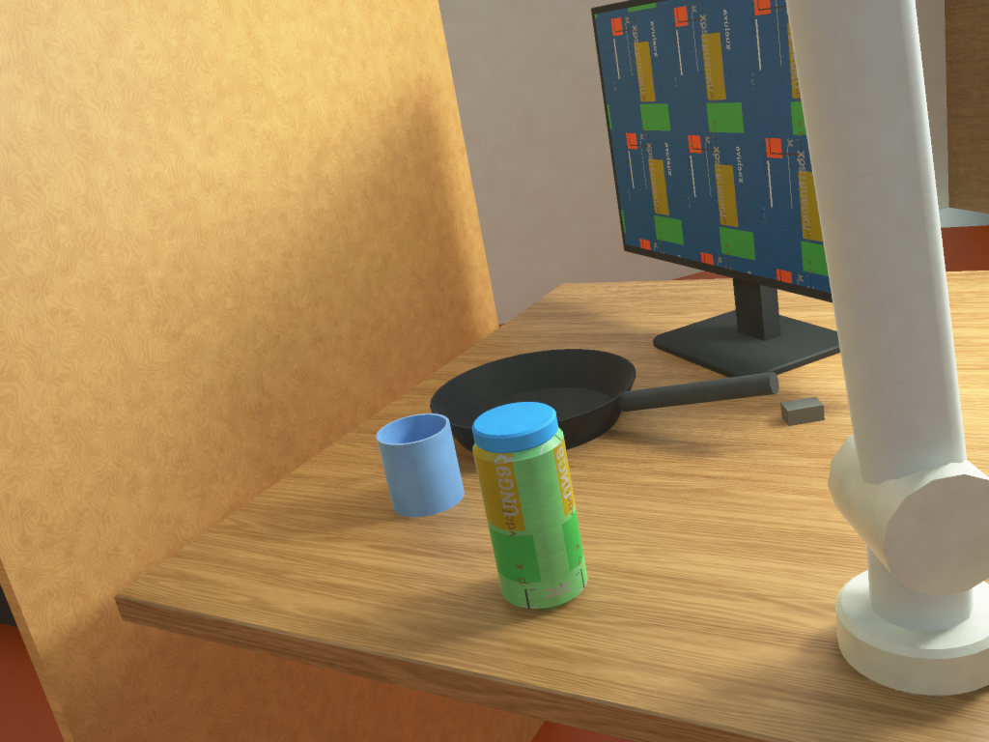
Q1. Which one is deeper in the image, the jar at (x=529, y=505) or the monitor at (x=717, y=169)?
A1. The monitor.

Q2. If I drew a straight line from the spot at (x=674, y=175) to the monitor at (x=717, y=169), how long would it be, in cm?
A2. 9.7 centimetres.

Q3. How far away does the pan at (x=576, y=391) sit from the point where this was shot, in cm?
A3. 117.0 centimetres.

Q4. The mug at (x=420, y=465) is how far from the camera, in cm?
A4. 92.2 centimetres.

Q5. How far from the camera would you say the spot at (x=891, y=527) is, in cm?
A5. 55.5 centimetres.

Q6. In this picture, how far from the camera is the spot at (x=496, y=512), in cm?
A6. 72.9 centimetres.

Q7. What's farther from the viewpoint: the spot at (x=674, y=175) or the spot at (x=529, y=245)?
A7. The spot at (x=529, y=245).

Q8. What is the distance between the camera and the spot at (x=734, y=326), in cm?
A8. 127.4 centimetres.

